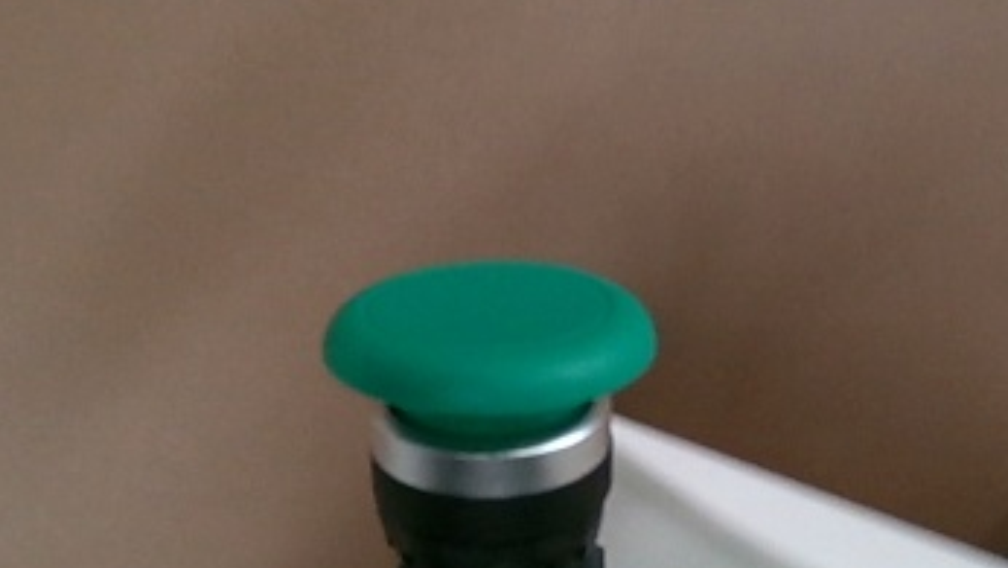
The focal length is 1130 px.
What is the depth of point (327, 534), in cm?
40.1
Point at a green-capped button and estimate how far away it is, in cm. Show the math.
Position in the image: (490, 356)
Endpoints: (324, 355), (651, 355)
Size in the image = 651 - 324 = 327 px
True size ≈ 4.0 cm
Depth = focal length · true size / size in the image = 1130 · 4.0 / 327 = 13.8 cm
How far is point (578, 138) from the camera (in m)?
0.359
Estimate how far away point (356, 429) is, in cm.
39.0
